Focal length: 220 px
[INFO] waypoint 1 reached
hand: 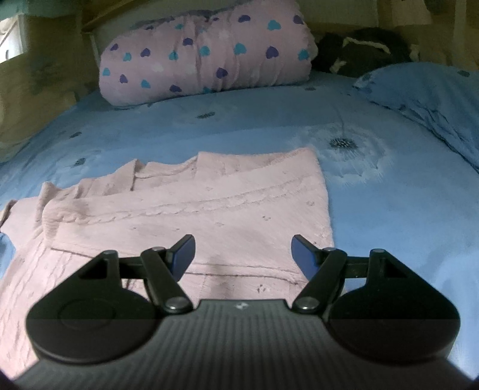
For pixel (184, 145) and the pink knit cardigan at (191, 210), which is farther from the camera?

Pixel (184, 145) is the farther one.

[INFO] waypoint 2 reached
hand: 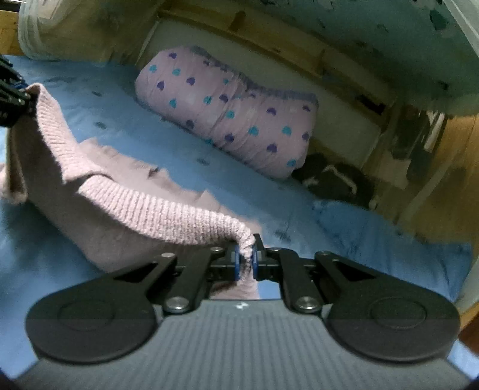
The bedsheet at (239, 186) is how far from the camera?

Around 72.0 centimetres.

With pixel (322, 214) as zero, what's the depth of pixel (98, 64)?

30.9 centimetres farther.

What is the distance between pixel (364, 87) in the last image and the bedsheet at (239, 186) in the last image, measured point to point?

roughly 119.1 centimetres

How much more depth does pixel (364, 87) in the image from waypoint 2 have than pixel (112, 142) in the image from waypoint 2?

Pixel (364, 87) in the image from waypoint 2 is farther by 73.9 centimetres.

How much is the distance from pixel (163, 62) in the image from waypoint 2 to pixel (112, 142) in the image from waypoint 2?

Around 58.5 centimetres, point to point.

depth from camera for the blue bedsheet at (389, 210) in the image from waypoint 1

20.8 centimetres.

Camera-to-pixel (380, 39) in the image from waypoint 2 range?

Roughly 71.1 centimetres from the viewpoint.

